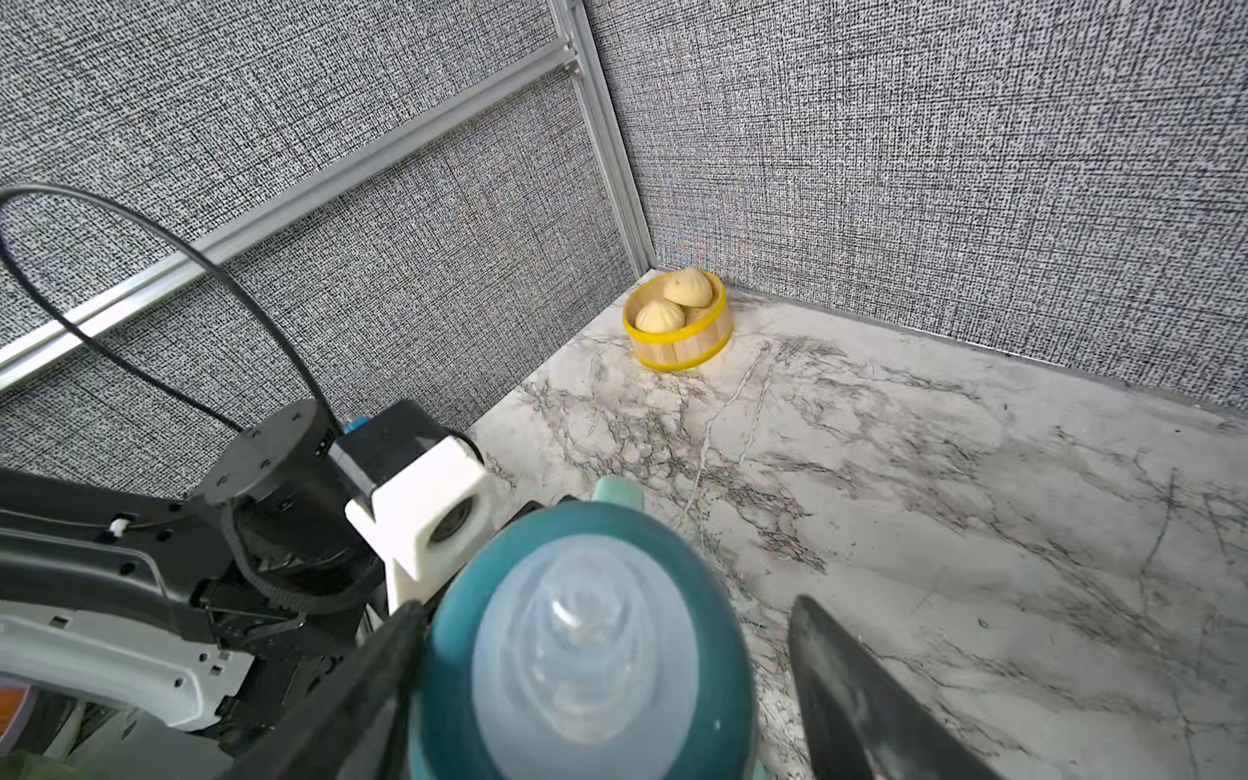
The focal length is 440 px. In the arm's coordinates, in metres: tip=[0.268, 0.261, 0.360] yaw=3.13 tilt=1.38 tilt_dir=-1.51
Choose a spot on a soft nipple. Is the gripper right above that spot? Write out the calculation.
Soft nipple: at (584, 663)
Spot straight below the gripper: (610, 627)
Error right in the picture: about 0.000 m
Error up in the picture: about -0.012 m
Picture right, in the arm's axes = (cos(yaw), sin(yaw)) = (cos(3.13), sin(3.13)) = (-1.000, 0.012)
Picture up, in the arm's axes = (-sin(yaw), cos(yaw)) = (-0.012, -1.000)
Move = error right * picture right + error up * picture up = 0.000 * (-1.000, 0.012) + (-0.012) * (-0.012, -1.000) = (0.000, 0.012) m
Goal = tip + move = (0.268, 0.261) + (0.000, 0.012) = (0.268, 0.273) m
Distance to move = sqrt(0.000^2 + 0.012^2) = 0.012 m
Lined up (within 0.02 m)? 0.012 < 0.02, so yes
